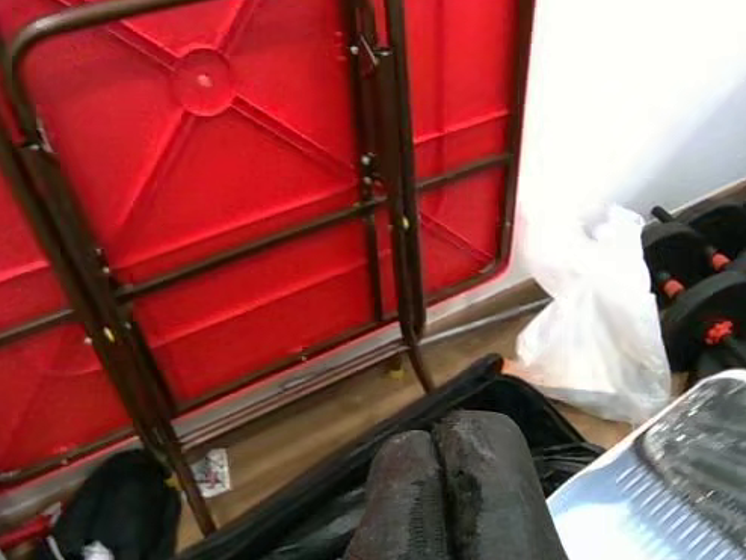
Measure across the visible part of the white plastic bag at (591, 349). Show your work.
Real size ≈ 32.6 cm
Opposite edges: (571, 228), (603, 417)
Apparent size = √((603 - 571)² + (417 - 228)²) = 192 px
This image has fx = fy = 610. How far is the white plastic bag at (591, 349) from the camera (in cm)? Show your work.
Distance = focal length × real size / apparent size = 610 × 32.6 / 192 = 103.6 cm
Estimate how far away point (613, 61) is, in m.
1.022
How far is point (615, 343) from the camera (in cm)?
102.4
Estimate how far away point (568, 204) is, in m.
1.174
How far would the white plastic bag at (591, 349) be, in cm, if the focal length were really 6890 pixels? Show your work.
Distance = focal length × real size / apparent size = 6890 × 32.6 / 192 = 1169.9 cm
